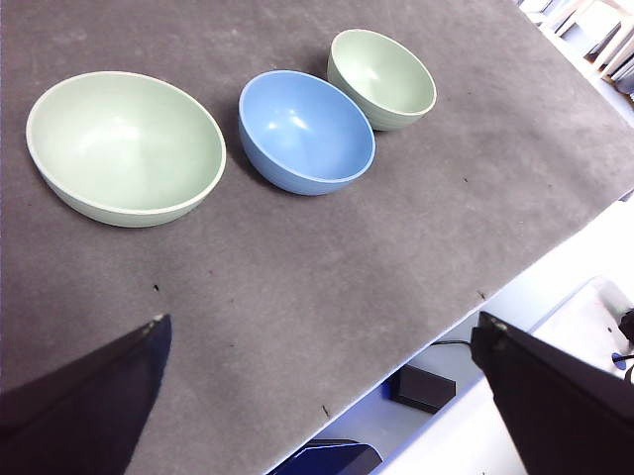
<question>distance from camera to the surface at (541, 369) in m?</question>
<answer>It's 0.089 m away.</answer>
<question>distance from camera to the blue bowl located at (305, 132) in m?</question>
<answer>It's 0.480 m away.</answer>
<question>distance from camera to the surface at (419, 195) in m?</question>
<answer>It's 0.522 m away.</answer>
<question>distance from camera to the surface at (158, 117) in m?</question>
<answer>It's 0.391 m away.</answer>
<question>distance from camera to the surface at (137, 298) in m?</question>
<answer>It's 0.334 m away.</answer>
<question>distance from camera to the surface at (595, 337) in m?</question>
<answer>It's 0.564 m away.</answer>
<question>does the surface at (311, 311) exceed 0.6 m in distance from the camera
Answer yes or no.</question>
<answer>No.</answer>
